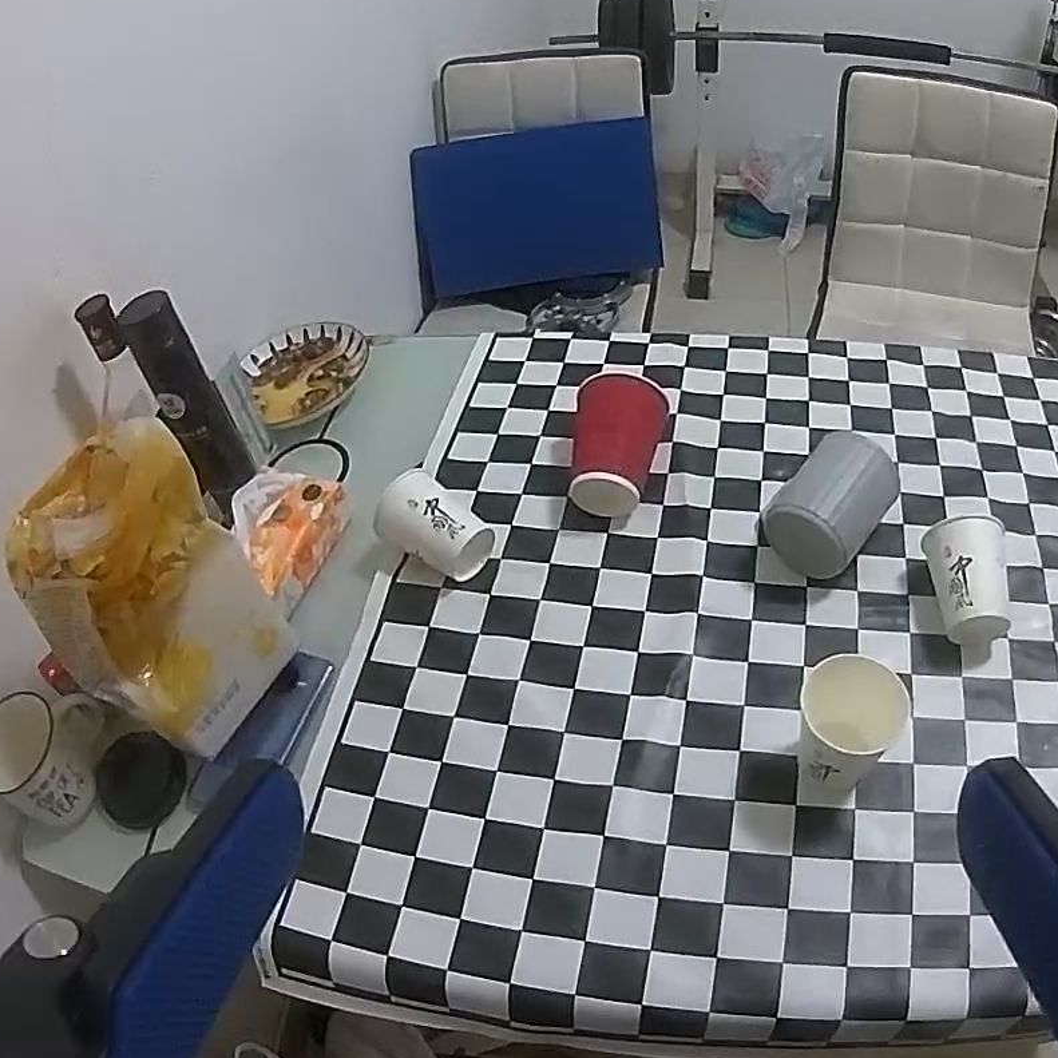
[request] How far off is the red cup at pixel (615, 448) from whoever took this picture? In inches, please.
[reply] about 28.0 inches
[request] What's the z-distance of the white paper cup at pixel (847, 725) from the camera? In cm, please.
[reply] about 51.2 centimeters
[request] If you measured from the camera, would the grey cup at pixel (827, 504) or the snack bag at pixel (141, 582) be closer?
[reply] the snack bag
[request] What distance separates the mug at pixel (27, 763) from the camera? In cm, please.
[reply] about 52.9 centimeters
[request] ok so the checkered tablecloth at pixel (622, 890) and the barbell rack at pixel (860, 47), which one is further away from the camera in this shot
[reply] the barbell rack
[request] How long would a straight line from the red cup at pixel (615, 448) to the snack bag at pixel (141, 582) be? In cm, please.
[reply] about 40.3 centimeters
